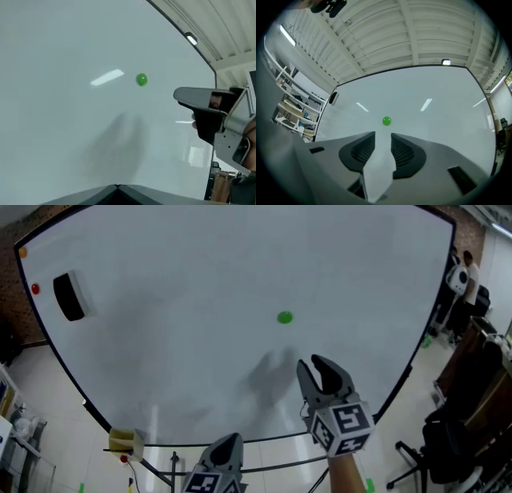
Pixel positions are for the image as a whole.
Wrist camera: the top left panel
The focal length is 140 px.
Q1. What's the as-the-crow-flies distance from the point at (126, 11) to the magnet @ (141, 78)?
(a) 201mm (b) 403mm
A1. (a) 201mm

Q2. Roughly how much farther back than the magnet @ (141, 78) is the point at (189, 57)?
(a) 56mm (b) 199mm (c) 106mm
A2. (b) 199mm

Q3. From the camera, how far is the point at (126, 11)?
(a) 362mm (b) 544mm
A3. (a) 362mm

Q4. If I'm looking through this camera, how far away is the point at (123, 130)?
(a) 491mm (b) 299mm (c) 111mm (d) 182mm
A4. (b) 299mm

Q5. Which object has the greater depth, the point at (236, 96) or the point at (99, 35)?
(a) the point at (236, 96) (b) the point at (99, 35)
A5. (b) the point at (99, 35)

Q6. Tell me how far into the scene the point at (199, 171) sits, measured from the camera.
(a) 510mm (b) 771mm (c) 1765mm (d) 1167mm
A6. (a) 510mm

Q7. Estimate the distance between the camera and the point at (241, 128).
(a) 153mm (b) 97mm
A7. (a) 153mm

